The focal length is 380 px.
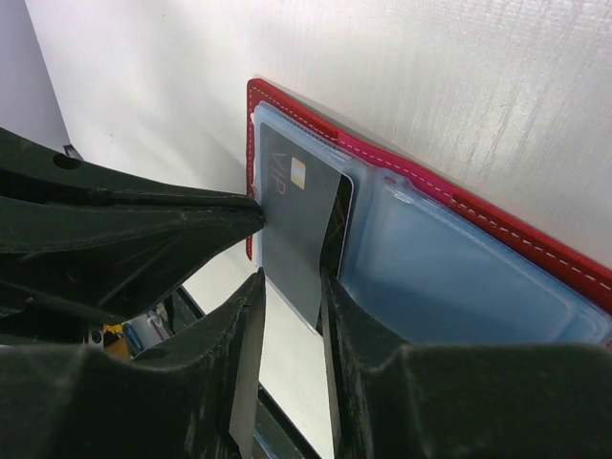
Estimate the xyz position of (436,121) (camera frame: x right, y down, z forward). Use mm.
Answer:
(35, -30, 102)

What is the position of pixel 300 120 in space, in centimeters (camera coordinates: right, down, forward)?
(-0.3, -4.1, 14.0)

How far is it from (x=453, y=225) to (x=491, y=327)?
3.1cm

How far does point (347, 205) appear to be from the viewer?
0.430 feet

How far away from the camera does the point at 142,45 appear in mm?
235

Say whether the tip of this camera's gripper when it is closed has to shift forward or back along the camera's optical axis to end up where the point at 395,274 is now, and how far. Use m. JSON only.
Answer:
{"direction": "back", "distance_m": 0.022}

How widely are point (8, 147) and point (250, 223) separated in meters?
0.093

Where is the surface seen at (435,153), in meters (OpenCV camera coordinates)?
(0.036, -0.022, 0.106)

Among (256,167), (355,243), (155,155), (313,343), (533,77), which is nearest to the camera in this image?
(533,77)

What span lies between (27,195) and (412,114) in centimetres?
13.5

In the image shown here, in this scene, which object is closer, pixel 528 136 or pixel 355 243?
pixel 528 136

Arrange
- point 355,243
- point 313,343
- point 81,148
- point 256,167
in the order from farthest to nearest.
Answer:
point 81,148 → point 313,343 → point 256,167 → point 355,243

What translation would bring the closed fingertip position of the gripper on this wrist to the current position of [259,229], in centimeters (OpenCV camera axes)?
(-1.8, -2.0, 3.2)

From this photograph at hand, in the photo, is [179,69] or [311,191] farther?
[179,69]

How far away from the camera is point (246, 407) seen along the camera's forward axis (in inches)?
3.80

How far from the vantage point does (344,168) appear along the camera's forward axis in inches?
4.96

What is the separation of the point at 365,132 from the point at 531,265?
0.206ft

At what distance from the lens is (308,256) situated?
16.2cm

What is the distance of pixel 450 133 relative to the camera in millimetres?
100

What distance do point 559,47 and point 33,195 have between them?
0.537 ft

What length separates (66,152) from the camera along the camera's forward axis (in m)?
0.633

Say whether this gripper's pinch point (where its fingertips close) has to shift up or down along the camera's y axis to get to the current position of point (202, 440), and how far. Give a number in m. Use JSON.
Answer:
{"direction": "down", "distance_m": 0.017}

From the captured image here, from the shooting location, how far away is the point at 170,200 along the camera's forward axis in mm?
158

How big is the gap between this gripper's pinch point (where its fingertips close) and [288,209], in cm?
3.2

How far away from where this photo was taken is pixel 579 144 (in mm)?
79
